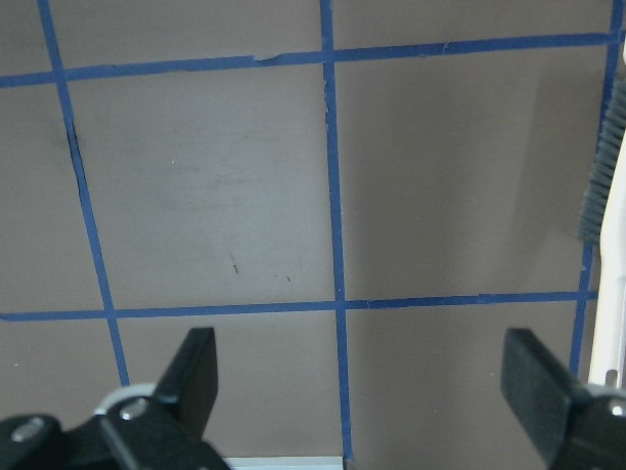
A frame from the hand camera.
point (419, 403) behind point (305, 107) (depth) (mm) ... 70
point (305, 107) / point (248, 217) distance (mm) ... 116
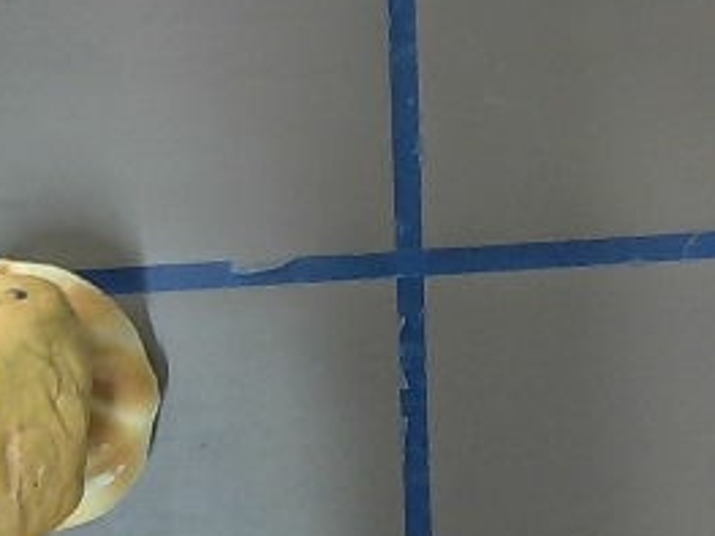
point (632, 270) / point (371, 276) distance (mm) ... 92
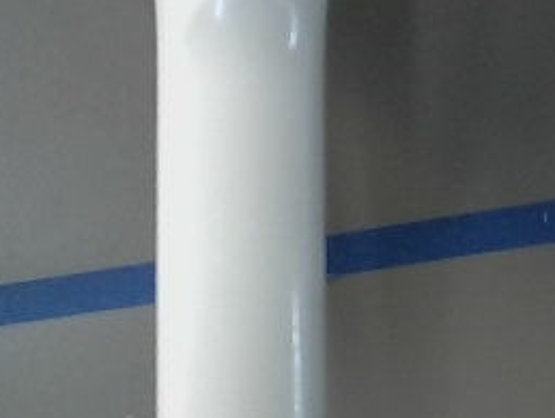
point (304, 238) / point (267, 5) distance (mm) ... 32
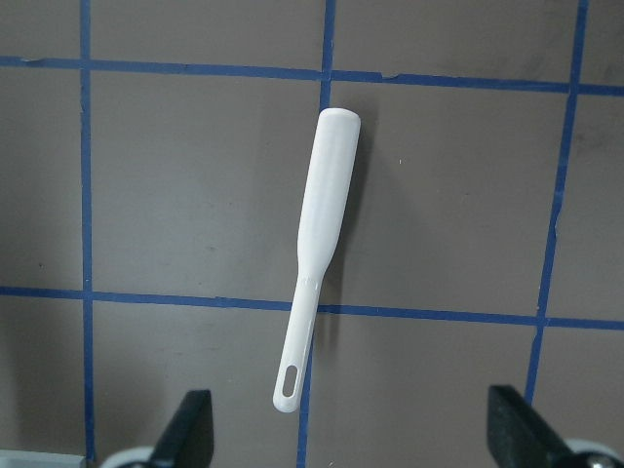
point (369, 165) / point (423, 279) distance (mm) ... 134
